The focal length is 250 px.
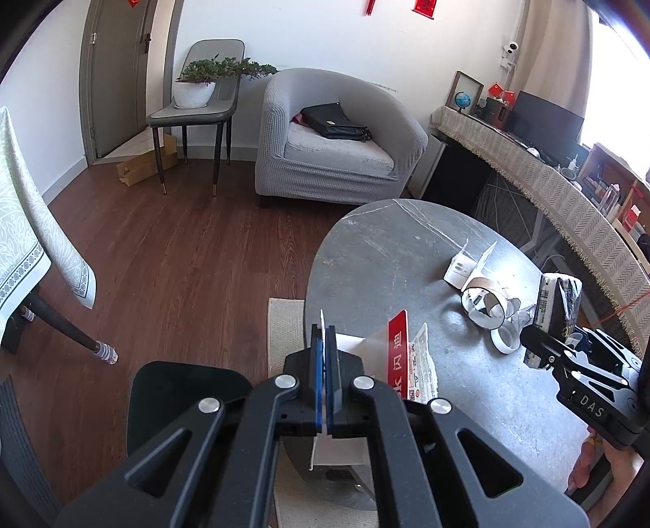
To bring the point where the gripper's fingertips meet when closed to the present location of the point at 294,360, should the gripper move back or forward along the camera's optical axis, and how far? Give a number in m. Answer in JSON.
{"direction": "back", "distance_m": 0.033}

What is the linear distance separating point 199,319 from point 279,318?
0.841 ft

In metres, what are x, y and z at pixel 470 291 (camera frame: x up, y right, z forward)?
(-0.024, 0.159, 0.236)

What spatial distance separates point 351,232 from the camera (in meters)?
0.277

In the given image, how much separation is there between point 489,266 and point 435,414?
0.325 metres

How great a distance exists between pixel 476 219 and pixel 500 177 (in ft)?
1.220

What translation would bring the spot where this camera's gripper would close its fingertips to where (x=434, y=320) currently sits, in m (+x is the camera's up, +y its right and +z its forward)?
(-0.013, 0.105, 0.083)

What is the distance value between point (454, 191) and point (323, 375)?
1734 millimetres

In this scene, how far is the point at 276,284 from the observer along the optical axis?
2.834 ft

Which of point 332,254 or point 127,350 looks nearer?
point 332,254

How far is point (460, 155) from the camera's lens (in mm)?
1281

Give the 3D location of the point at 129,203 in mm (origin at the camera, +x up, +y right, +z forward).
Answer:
(343, -1014, 987)

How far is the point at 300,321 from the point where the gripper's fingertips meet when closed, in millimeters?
666

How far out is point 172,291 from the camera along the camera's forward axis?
737 millimetres

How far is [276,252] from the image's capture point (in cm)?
96.9

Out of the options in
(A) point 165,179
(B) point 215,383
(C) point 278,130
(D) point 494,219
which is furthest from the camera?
(D) point 494,219

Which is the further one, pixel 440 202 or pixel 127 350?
pixel 440 202

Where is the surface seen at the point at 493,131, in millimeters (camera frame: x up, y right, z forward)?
(696, 867, 901)

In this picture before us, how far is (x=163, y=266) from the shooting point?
0.793m

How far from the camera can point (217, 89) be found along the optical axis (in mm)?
1013

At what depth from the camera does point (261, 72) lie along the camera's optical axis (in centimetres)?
94.5

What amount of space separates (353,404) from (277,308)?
0.741 metres

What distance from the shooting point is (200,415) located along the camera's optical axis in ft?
0.193

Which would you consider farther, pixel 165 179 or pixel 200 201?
pixel 165 179

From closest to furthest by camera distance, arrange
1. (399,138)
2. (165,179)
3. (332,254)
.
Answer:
(332,254) < (399,138) < (165,179)

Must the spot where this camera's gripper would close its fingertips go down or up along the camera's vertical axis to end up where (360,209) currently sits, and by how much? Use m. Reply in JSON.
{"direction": "up", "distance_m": 0.112}

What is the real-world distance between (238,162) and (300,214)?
0.672 m
